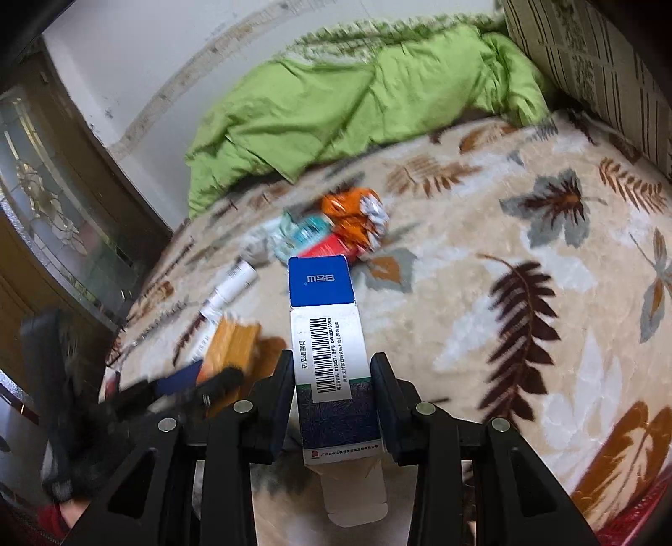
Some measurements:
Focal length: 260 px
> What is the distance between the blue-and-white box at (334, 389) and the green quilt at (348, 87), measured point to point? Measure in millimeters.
About 605 millimeters apart.
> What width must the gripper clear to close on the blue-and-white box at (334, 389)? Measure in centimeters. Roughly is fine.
3 centimeters
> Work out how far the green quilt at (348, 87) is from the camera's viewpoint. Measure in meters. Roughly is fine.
0.45 meters or so.
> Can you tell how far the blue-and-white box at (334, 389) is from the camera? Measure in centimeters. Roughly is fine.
Estimated at 11 centimeters.
